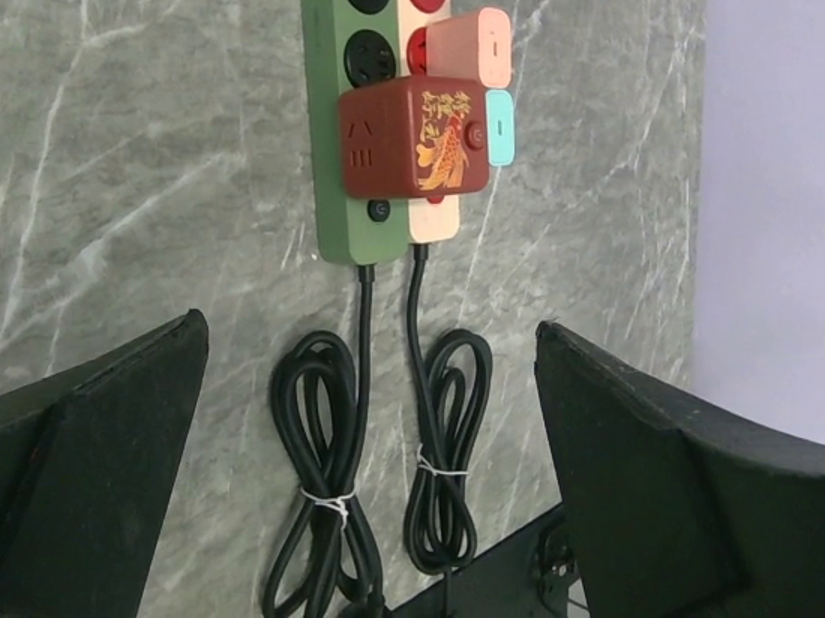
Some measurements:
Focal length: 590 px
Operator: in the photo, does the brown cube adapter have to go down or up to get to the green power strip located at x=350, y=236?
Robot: down
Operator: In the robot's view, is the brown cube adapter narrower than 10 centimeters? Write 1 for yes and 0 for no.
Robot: 1
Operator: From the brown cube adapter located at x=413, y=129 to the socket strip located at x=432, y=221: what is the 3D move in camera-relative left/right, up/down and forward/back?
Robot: right 1.6 centimeters, then down 3.5 centimeters, then forward 9.9 centimeters
